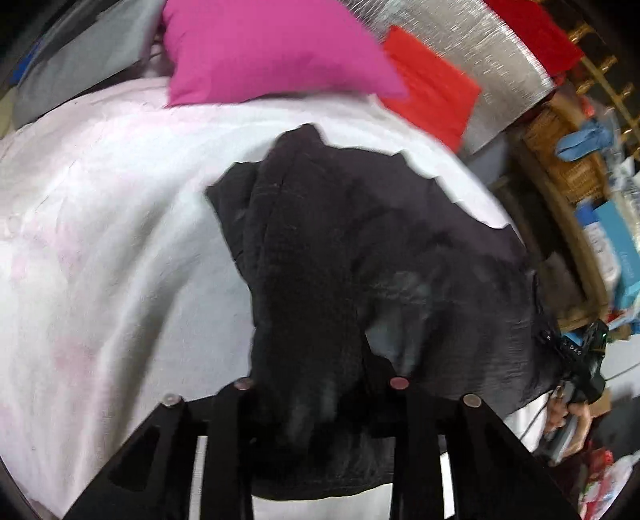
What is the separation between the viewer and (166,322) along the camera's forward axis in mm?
125

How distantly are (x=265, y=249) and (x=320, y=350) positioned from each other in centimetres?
5.5

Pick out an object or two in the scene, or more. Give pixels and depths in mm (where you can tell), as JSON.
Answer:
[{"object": "silver headboard", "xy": [492, 51]}, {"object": "magenta pillow", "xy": [272, 47]}, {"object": "red pillow", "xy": [432, 95], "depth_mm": 569}, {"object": "large black garment", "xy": [360, 256]}]

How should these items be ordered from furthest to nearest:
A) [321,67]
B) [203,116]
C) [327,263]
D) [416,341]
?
[321,67] → [203,116] → [416,341] → [327,263]

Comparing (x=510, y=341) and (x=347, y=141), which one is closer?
(x=510, y=341)

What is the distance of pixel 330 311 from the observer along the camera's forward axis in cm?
10.4

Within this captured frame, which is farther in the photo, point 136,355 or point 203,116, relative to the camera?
point 203,116

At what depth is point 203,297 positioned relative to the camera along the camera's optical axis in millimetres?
142

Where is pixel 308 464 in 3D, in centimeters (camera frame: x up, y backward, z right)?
(-6.5, -6.5, -0.4)

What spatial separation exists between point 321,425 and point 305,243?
82mm

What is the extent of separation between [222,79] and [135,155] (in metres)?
0.15

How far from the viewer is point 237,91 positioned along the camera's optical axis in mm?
239

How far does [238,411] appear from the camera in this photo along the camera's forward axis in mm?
65

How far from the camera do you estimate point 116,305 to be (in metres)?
0.11

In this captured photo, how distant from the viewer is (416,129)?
0.52m

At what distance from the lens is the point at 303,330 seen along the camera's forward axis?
3.79 inches

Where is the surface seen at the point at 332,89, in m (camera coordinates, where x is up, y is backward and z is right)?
(0.339, -0.356, 0.024)

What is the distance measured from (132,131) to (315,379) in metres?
0.28
